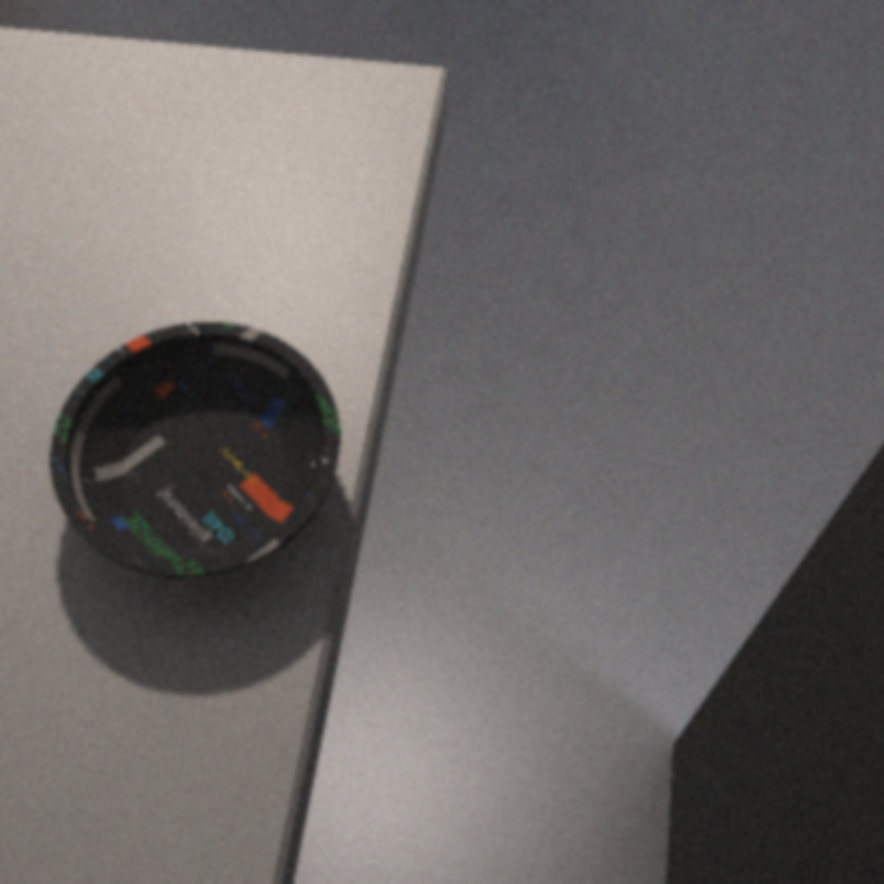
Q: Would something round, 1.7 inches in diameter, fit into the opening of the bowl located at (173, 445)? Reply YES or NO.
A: YES.
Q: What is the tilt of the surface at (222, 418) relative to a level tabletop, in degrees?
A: 0
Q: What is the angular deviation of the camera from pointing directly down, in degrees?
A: 30
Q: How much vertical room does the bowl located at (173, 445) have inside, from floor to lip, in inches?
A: 0.7
